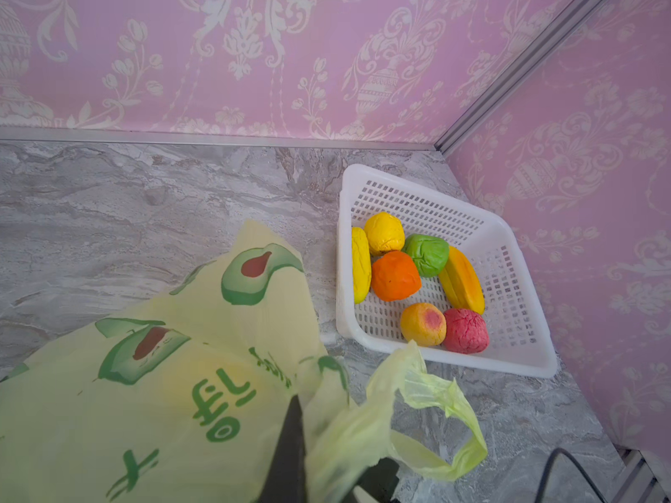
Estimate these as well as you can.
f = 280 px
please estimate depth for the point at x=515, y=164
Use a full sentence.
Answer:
The depth of the point at x=515, y=164 is 70.8 cm.
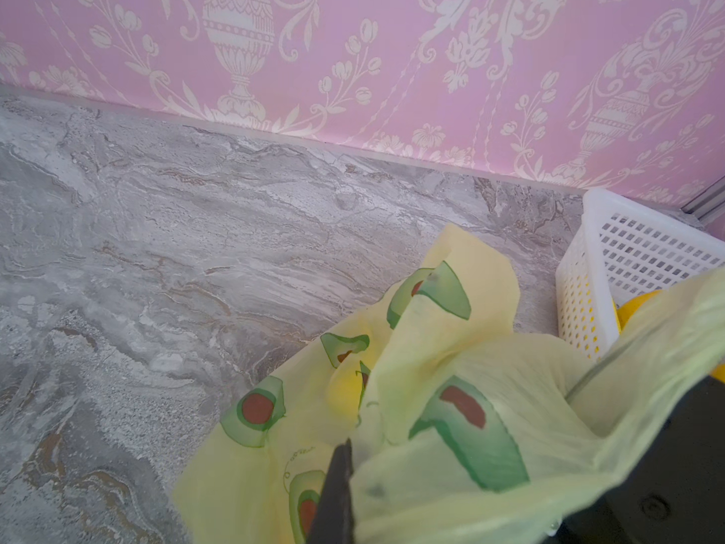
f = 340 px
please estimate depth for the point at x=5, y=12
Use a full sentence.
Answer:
The depth of the point at x=5, y=12 is 36.1 cm.
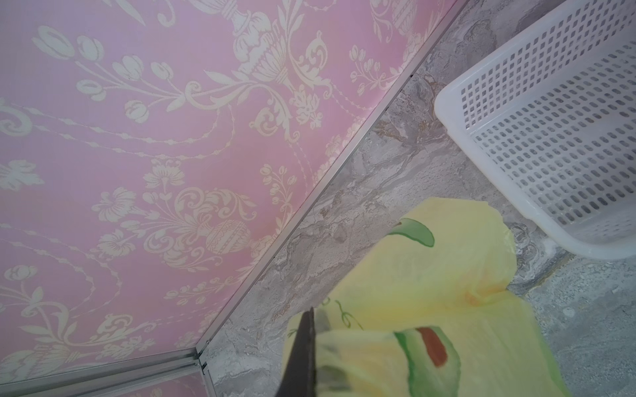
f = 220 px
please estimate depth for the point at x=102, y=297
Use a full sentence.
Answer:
The depth of the point at x=102, y=297 is 35.2 cm.
